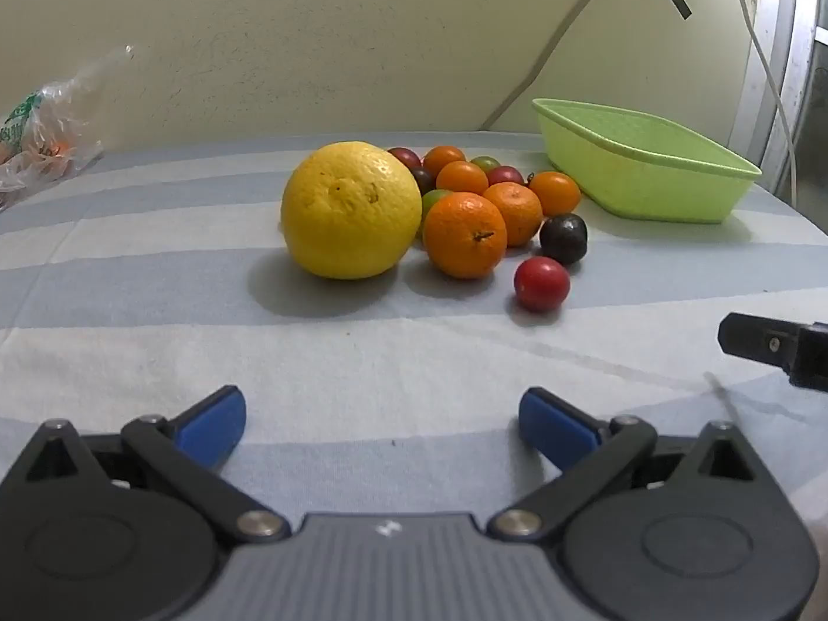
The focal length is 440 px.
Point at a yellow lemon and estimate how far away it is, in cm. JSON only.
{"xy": [349, 209], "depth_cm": 19.0}
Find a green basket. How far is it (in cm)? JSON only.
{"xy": [640, 164], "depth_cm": 25.0}
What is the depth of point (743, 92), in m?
0.46
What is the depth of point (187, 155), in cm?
38.3
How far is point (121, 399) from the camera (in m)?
0.15
